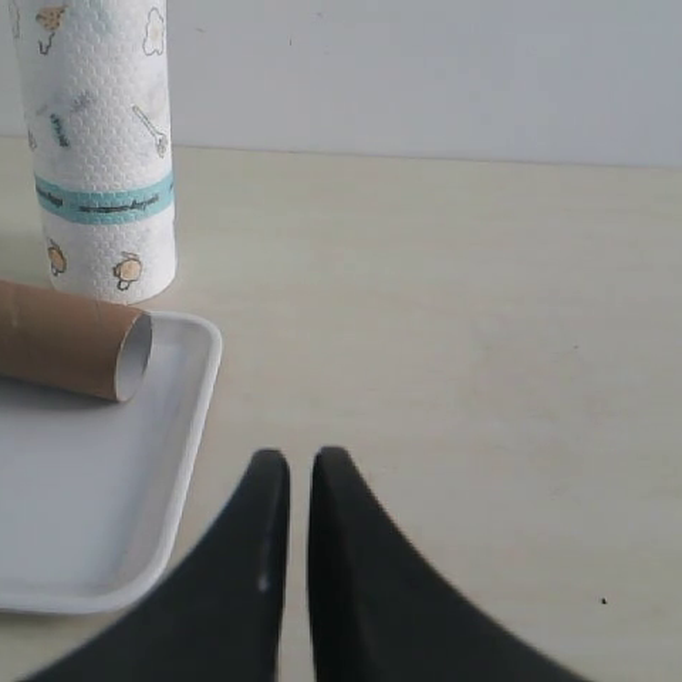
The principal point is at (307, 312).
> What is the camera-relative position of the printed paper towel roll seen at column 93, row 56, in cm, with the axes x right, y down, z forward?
-11.1, -13.2, 36.3
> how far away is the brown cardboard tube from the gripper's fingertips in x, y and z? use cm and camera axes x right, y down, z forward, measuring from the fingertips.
-13.1, -1.9, 23.4
